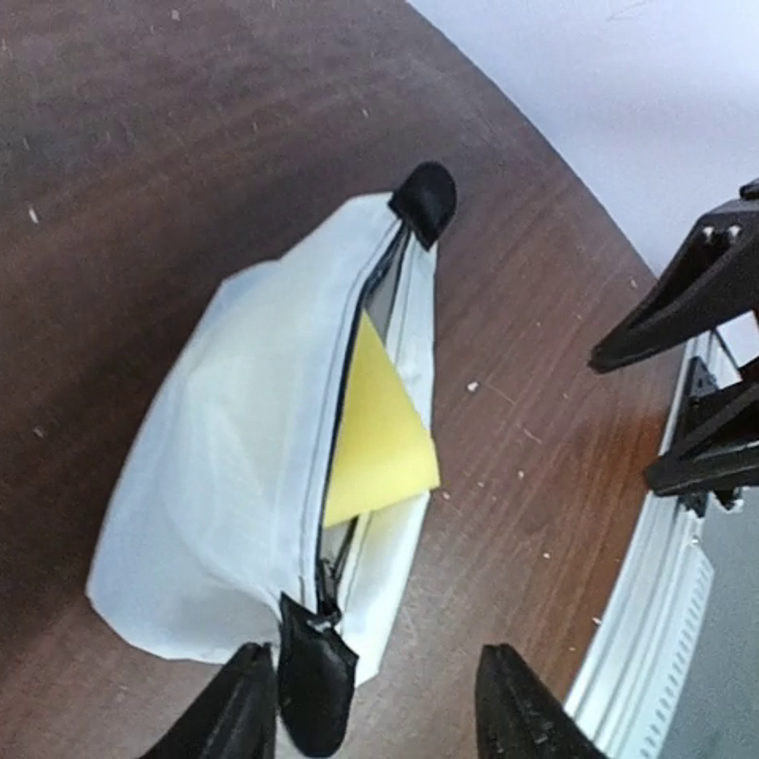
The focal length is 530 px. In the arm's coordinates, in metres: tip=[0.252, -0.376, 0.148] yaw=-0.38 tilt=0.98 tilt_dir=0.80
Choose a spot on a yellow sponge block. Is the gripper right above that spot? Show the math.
Yellow sponge block: at (383, 459)
Spot straight below the gripper: (323, 664)
Offset right in the picture ≈ 0.029 m
Offset up in the picture ≈ 0.063 m
Picture right, in the arm's axes = (cos(yaw), sin(yaw)) = (cos(-0.38), sin(-0.38)) = (0.929, -0.371)
Picture up, in the arm's axes = (-sin(yaw), cos(yaw)) = (0.371, 0.929)
Move = offset right * picture right + offset up * picture up = 0.029 * (0.929, -0.371) + 0.063 * (0.371, 0.929) = (0.050, 0.048) m
Target = tip + move = (0.252, -0.376) + (0.050, 0.048) = (0.302, -0.328) m
Distance to move = sqrt(0.050^2 + 0.048^2) = 0.069 m
Lined up (within 0.02 m)? 0.069 >= 0.02, so no
